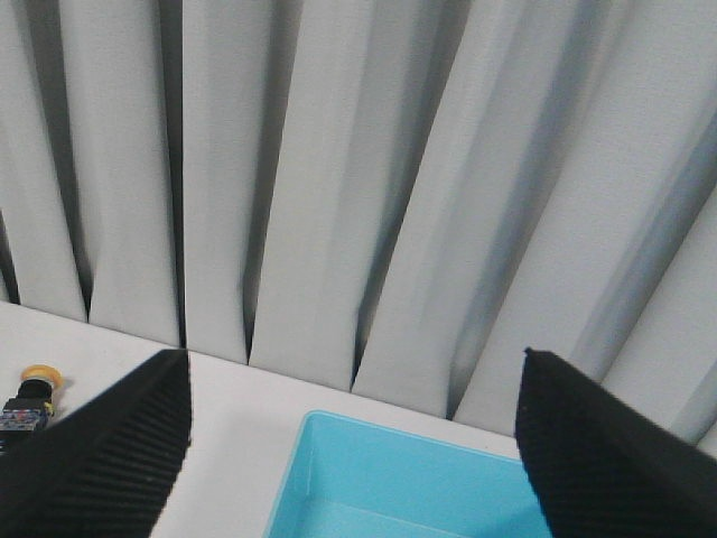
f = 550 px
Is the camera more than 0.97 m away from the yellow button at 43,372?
No
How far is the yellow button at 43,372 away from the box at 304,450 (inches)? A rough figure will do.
Looks like 11 in.
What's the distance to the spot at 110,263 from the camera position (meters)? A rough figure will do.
The depth is 0.61 m.
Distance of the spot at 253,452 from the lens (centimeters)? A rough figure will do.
Close to 56 cm.
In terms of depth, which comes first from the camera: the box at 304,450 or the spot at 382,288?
The box at 304,450 is nearer the lens.
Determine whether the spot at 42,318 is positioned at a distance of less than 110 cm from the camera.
Yes
